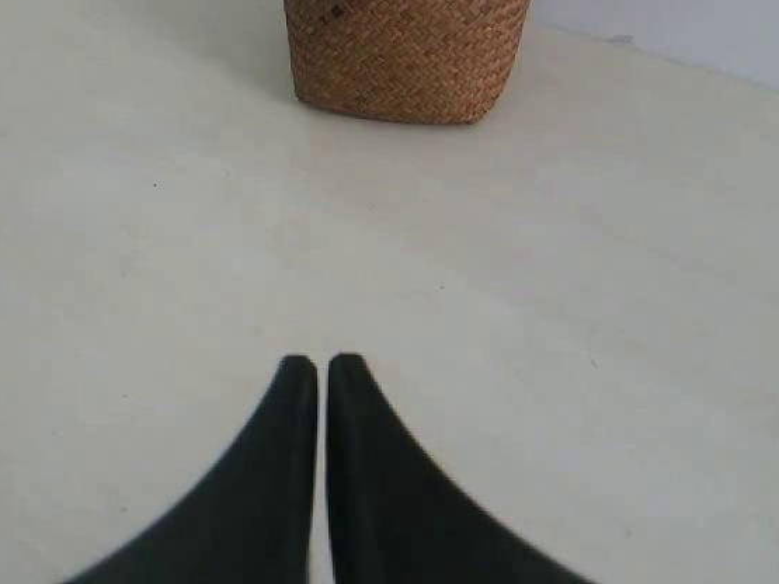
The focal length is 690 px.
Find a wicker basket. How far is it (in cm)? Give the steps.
Location: (406, 2)
Opposite edges: (287, 16), (524, 16)
Span in the image = 524 - 287 = 237 px
Physical span ≈ 18.5 cm
Depth = focal length · physical span / span in the image = 690 · 18.5 / 237 = 53.9 cm
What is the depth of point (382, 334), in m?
0.430
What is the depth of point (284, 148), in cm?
57.1
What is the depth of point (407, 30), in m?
0.510
